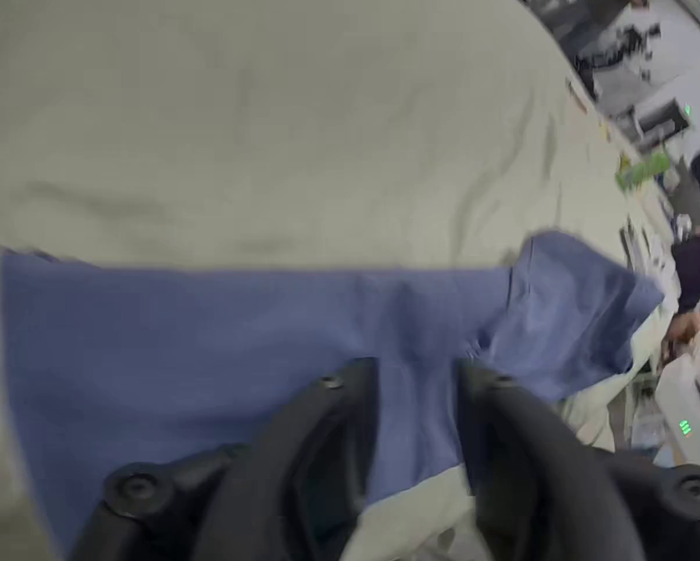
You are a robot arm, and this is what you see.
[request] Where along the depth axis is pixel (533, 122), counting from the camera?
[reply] Pixel (533, 122) appears at a camera distance of 0.371 m.
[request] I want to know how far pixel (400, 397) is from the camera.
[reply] The camera is separated from pixel (400, 397) by 0.174 m.
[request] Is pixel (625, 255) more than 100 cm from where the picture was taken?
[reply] No.
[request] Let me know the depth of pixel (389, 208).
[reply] From the viewpoint of this photo, pixel (389, 208) is 0.204 m away.
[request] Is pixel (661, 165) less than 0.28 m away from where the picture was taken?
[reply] No.
